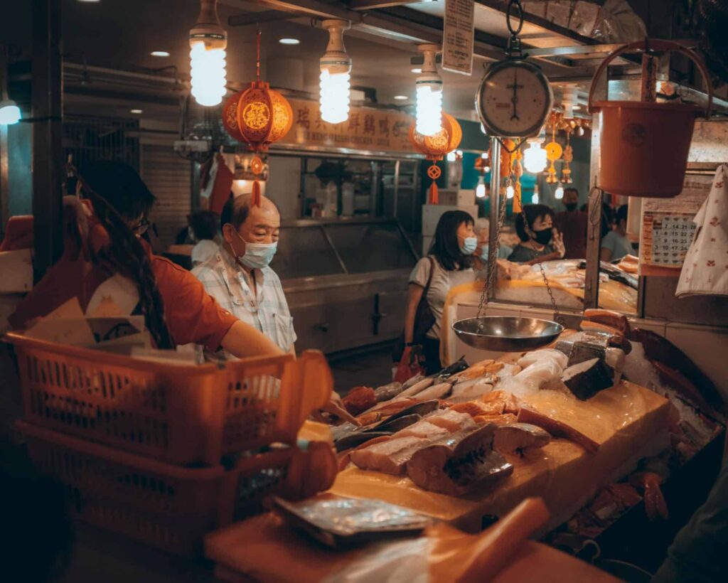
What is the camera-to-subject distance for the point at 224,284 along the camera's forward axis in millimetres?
4375

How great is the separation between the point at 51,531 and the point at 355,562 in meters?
0.68

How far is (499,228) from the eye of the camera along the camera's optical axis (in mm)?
6031

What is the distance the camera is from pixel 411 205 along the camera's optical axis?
1465cm

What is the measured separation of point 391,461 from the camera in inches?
117

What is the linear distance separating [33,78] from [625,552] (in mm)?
3271

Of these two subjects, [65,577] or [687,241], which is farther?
[687,241]

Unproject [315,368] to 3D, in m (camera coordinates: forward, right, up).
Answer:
(2.05, -0.13, -0.20)

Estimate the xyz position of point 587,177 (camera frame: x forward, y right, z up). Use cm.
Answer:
(2514, 718, 366)

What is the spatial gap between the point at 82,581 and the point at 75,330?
0.69 metres

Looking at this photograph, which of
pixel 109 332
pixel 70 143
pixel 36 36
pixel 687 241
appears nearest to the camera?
pixel 109 332

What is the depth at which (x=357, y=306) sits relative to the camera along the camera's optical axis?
36.5 feet

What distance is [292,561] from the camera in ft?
6.06

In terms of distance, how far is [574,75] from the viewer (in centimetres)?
633

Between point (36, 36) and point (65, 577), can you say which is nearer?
point (65, 577)

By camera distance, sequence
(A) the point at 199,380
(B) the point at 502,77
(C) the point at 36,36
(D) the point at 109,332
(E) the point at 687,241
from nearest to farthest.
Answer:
(A) the point at 199,380
(D) the point at 109,332
(C) the point at 36,36
(B) the point at 502,77
(E) the point at 687,241

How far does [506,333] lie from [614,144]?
56.1 inches

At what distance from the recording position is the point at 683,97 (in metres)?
7.25

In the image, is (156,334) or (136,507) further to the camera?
(156,334)

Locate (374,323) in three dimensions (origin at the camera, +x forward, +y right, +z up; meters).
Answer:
(11.48, 0.15, -0.46)

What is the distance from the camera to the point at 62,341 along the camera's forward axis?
2260 millimetres

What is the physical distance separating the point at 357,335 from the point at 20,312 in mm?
8609

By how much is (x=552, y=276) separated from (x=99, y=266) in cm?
488
